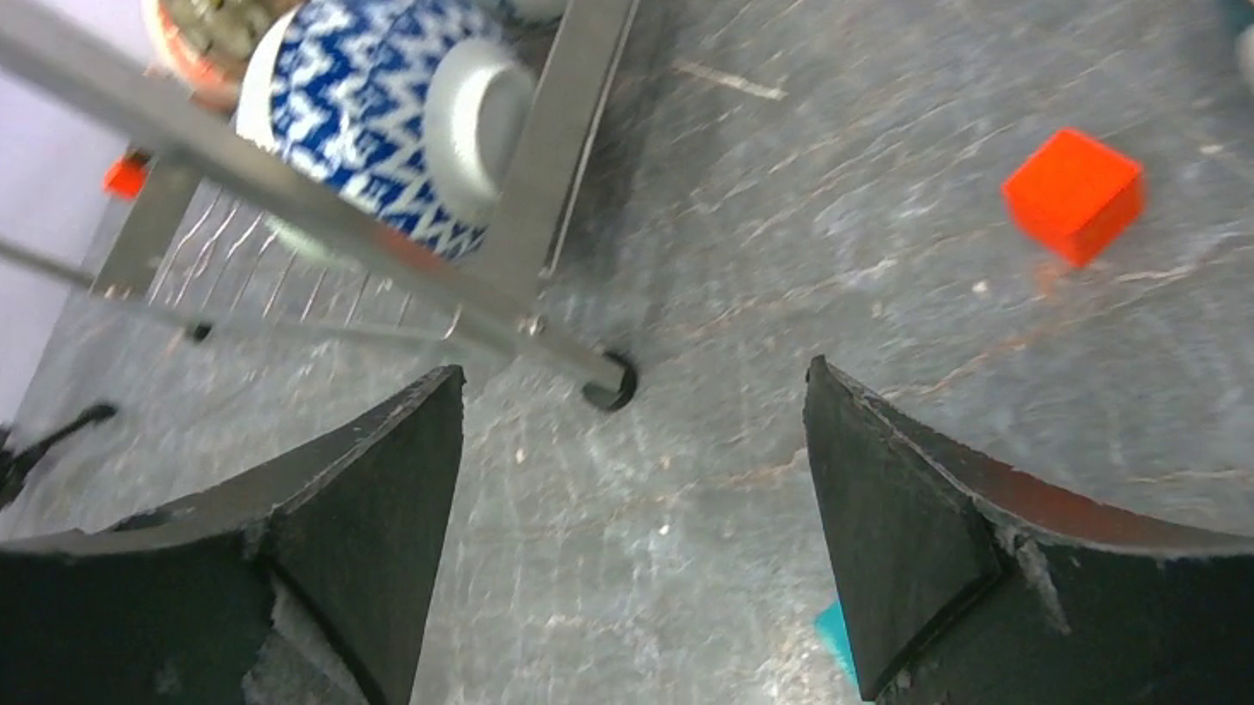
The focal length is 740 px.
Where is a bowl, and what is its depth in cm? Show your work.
Pixel: (385, 101)
Edge pixels: (277, 23), (508, 160)
Apparent size = sqrt((508 - 277)^2 + (160 - 23)^2) = 269 px
Physical size ≈ 8.7 cm
Distance from the camera = focal length * physical size / apparent size = 740 * 8.7 / 269 = 23.9 cm
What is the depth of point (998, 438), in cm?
21.3
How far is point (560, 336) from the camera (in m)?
0.256
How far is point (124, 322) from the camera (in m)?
0.618
